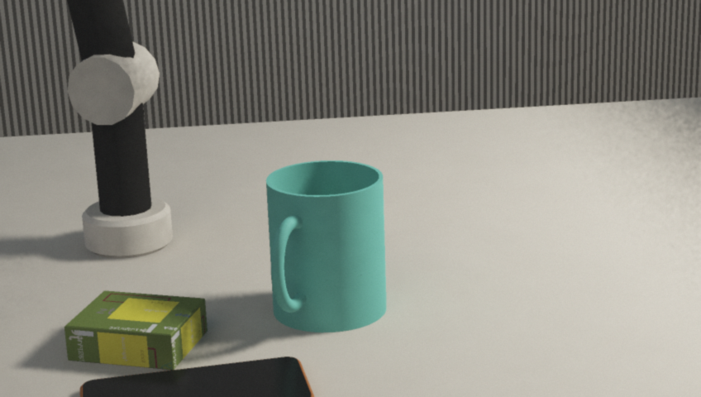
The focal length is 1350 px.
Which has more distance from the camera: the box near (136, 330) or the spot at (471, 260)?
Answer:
My answer is the spot at (471, 260).
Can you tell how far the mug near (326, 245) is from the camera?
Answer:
The mug near (326, 245) sits about 101.6 cm away.
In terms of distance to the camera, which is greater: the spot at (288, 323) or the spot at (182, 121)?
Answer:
It's the spot at (182, 121).
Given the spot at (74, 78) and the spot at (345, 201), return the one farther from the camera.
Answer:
The spot at (74, 78) lies farther out.
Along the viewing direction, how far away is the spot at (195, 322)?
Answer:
It's 102.2 cm away.
